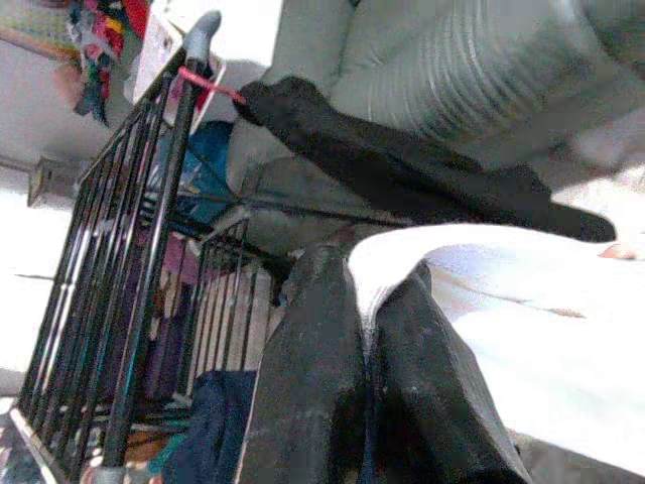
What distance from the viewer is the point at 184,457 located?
1.339 feet

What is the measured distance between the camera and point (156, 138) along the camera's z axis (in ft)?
1.88

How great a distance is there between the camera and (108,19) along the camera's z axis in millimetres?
1392

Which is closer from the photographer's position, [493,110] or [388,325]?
[388,325]

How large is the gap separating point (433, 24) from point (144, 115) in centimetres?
55.5

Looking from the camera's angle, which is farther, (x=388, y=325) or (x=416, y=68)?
(x=416, y=68)

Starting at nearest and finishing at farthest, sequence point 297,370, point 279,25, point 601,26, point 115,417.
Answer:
1. point 297,370
2. point 115,417
3. point 601,26
4. point 279,25

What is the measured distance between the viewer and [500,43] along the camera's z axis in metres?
0.63

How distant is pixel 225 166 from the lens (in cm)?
117.3

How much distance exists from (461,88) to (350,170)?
0.35 meters

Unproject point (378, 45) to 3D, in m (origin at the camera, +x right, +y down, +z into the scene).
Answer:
(0.116, -0.448, 0.923)

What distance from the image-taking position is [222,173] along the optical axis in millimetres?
1165

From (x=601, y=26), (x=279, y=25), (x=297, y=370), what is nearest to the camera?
(x=297, y=370)

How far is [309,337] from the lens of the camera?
6.1 centimetres

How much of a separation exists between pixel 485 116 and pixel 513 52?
4.80 inches

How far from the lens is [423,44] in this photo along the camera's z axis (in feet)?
2.54

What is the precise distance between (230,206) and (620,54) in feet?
3.21

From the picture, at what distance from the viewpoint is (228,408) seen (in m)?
0.50

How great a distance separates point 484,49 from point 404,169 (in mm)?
341

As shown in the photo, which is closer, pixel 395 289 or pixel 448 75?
pixel 395 289

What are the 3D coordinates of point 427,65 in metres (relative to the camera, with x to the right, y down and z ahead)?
(0.184, -0.327, 0.746)

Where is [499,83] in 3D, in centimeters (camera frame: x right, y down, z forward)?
(27.9, -25.9, 65.9)
